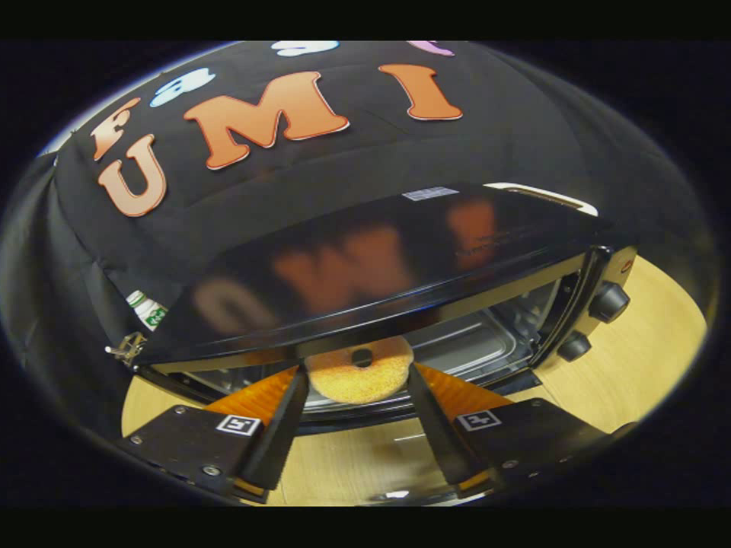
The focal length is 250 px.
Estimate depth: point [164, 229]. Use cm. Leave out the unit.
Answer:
63.2
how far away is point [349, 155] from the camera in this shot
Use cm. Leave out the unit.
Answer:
61.2
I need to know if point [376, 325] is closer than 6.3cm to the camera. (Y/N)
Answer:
N.
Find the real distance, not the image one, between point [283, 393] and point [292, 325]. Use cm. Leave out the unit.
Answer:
4.2
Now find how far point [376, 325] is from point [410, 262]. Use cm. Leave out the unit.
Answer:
5.2
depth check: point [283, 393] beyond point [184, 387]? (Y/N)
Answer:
N.
